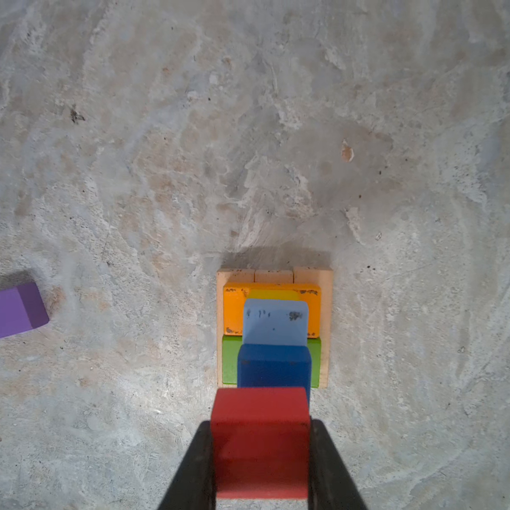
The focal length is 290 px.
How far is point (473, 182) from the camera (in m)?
0.182
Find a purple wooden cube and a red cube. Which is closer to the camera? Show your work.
Purple wooden cube: pixel (12, 309), depth ≈ 19.2 cm
Red cube: pixel (259, 418), depth ≈ 8.8 cm
Compare the depths: 8.8 < 19.2
Closer to the camera: red cube
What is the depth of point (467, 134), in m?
0.177
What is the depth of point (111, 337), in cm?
20.9
